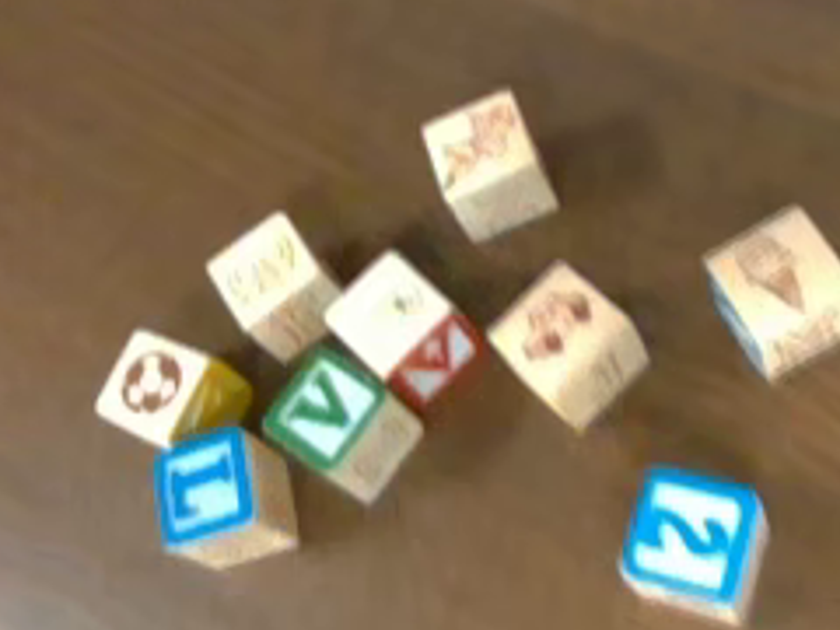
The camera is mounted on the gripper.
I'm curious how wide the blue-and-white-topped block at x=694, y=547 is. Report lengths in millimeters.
roughly 33 mm
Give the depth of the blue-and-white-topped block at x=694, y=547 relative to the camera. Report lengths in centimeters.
roughly 28.6 cm
